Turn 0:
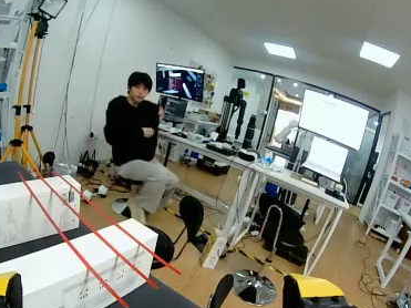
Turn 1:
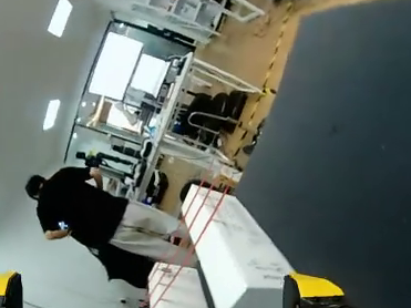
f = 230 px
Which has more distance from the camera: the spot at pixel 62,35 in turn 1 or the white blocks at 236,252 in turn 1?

The spot at pixel 62,35 in turn 1 is the farther one.

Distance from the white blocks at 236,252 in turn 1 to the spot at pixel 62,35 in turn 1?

426 cm

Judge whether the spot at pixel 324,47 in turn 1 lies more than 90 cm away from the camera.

nope

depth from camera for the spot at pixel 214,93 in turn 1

The spot at pixel 214,93 in turn 1 sits about 342 cm away.

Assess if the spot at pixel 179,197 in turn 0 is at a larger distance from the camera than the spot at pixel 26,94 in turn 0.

yep

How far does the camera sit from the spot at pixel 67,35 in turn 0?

The spot at pixel 67,35 in turn 0 sits about 205 cm away.

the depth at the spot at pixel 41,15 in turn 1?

Roughly 210 cm from the viewpoint.

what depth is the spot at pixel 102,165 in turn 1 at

Close to 394 cm.

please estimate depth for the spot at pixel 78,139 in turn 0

Roughly 265 cm from the viewpoint.

